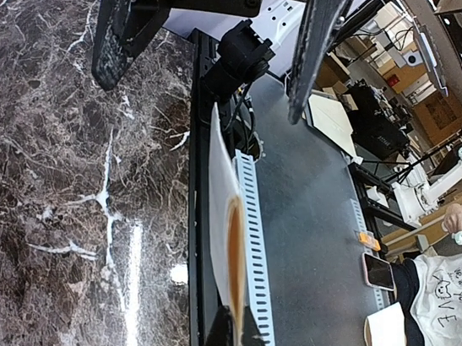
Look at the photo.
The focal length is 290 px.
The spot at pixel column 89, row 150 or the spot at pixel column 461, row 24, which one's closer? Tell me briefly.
The spot at pixel column 89, row 150, it seems.

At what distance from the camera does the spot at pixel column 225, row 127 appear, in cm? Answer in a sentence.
Its depth is about 49.3cm.

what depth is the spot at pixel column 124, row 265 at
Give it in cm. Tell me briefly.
Estimated at 27.8cm.

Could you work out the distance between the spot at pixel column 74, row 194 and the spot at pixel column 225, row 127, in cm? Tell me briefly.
Somewhere around 28.4cm.

